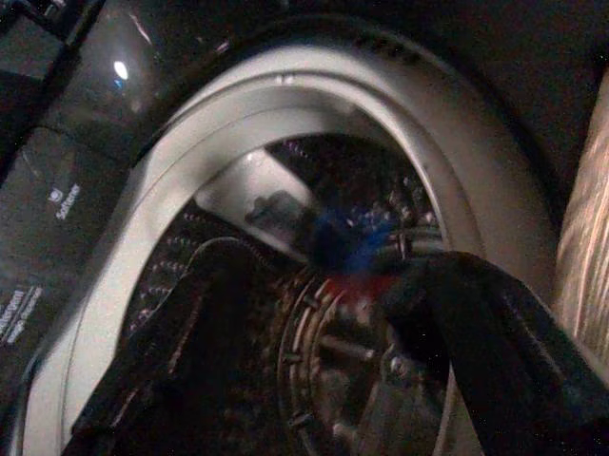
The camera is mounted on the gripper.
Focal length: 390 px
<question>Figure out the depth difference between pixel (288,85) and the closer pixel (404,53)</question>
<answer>6.2 centimetres.</answer>
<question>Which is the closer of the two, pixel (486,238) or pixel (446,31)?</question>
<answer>Pixel (486,238).</answer>
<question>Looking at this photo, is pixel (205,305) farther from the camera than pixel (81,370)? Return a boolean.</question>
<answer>False</answer>
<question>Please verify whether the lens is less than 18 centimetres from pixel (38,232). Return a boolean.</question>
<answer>False</answer>
